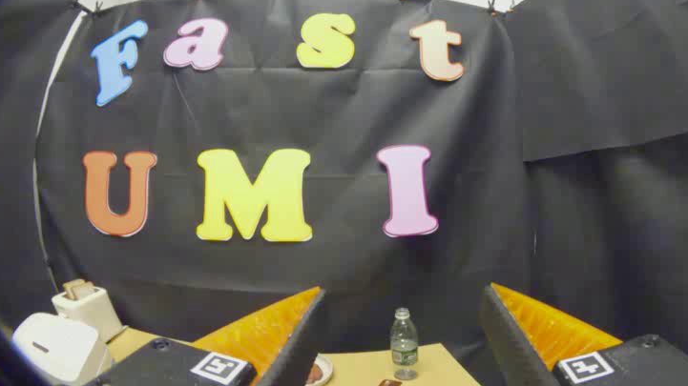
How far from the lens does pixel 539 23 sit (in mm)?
807

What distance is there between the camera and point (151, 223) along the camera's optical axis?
0.83 m

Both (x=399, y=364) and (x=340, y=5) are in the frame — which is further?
(x=340, y=5)

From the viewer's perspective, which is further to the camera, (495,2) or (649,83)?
(495,2)

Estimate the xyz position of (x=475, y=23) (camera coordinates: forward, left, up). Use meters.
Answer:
(0.987, -0.508, 0.788)

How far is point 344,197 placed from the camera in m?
0.91

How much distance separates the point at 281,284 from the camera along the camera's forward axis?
0.86 meters

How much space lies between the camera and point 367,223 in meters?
0.90

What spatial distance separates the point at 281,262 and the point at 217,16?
0.98 m

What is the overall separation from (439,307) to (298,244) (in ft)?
1.67

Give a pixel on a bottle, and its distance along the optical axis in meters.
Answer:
[404,342], 0.589 meters

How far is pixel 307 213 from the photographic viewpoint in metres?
0.91

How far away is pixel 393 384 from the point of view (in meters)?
0.38

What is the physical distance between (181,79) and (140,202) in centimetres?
46.4

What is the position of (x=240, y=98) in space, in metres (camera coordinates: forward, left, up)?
(0.898, 0.339, 0.328)

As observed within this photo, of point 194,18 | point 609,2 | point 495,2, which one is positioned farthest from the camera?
point 495,2

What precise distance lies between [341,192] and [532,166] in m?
0.66

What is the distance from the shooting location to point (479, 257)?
0.92 m
